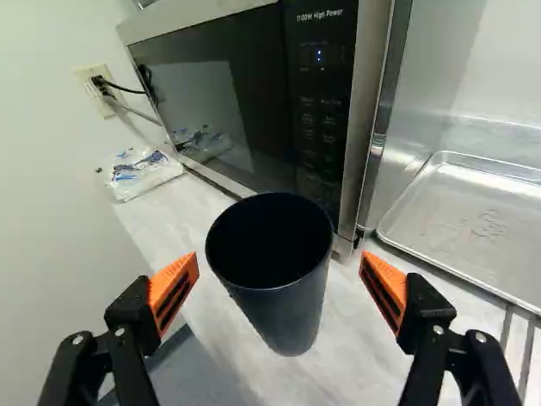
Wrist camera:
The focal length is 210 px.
1. What's the depth of the metal tray near 484,224 in this frame? Round it. Tell me briefly.
12in.
2. If you measured from the camera, would the dark cup near 291,317 or the plastic packet near 141,171 be closer? Tell me briefly.
The dark cup, it seems.
3. Which one's further back, the surface at 234,307 or the surface at 234,221? Tell me briefly.
The surface at 234,307, by depth.
4. How much distance separates the camera from the microwave near 243,107? Round it. Tell me briefly.
That's 10in.
5. How much further from the lens than the surface at 490,394 is the surface at 67,258? Round it. Tell me briefly.
Around 21in, I think.
6. What's the length of the vector from the metal tray near 484,224 to the dark cup near 291,317? Round it. Tell me briefly.
Roughly 14in in a straight line.
7. distance camera the surface at 498,387
Round it. Tell me briefly.
It's about 3in away.
